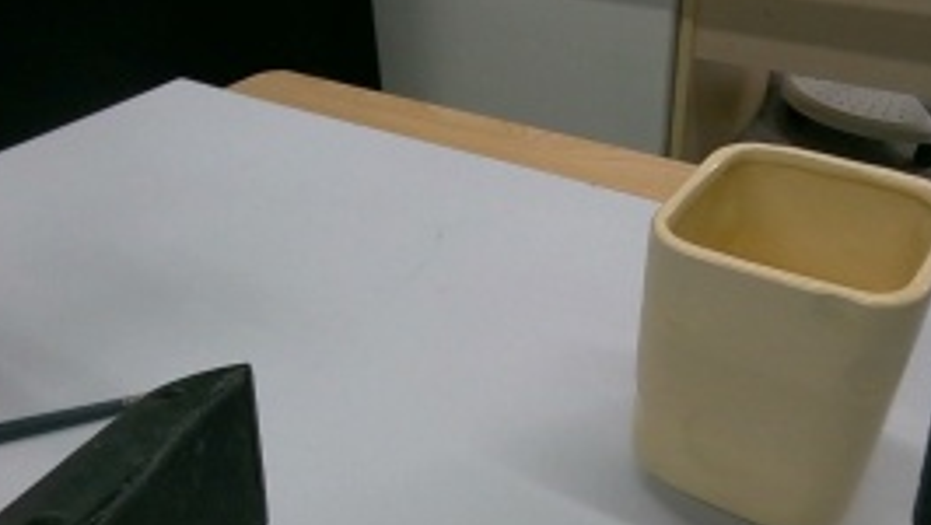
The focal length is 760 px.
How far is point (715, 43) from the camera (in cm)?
145.2
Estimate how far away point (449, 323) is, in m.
0.375
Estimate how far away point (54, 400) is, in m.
0.341
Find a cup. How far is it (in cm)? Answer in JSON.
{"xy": [796, 341], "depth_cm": 21.4}
